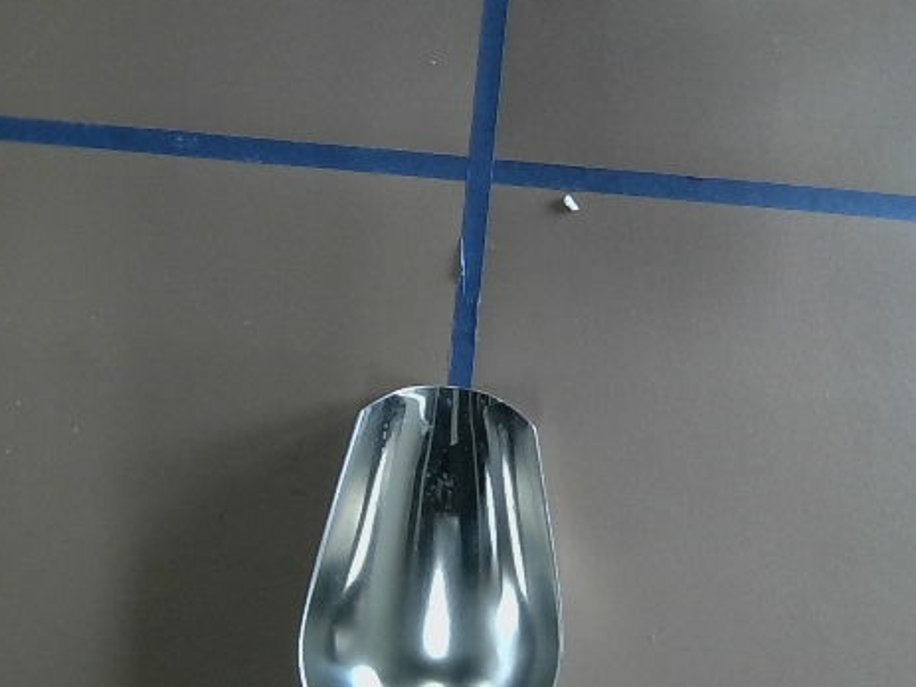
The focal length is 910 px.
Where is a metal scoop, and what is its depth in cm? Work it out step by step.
Position in the image: (430, 630)
Opposite edges: (305, 610), (556, 666)
Apparent span = sqrt((556 - 305)**2 + (666 - 610)**2) = 257 px
Actual span ~ 9.7 cm
Distance from the camera = focal length * actual span / apparent span = 910 * 9.7 / 257 = 34.3 cm
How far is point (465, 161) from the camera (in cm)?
37.3
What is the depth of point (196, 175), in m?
0.374
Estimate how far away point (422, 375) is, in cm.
37.6
